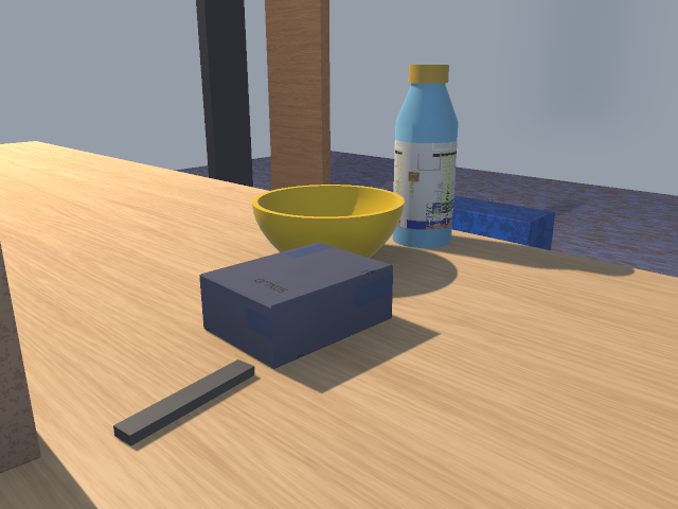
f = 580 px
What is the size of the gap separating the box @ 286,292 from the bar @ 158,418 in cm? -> 0.9 centimetres
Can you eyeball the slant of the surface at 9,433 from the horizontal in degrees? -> 90 deg
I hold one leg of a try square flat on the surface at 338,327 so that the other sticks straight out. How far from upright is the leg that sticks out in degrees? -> 90 deg
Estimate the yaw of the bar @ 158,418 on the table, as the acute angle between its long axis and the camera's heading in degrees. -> 37 deg
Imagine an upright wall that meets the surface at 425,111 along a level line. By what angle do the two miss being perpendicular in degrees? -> 68 deg
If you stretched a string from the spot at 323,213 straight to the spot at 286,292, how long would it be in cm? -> 19.6 centimetres
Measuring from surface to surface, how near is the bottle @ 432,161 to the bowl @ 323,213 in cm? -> 1.0 centimetres
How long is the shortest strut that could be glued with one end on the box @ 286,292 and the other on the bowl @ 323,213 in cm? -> 1.3 centimetres
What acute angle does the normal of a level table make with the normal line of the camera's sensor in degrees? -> 72 deg
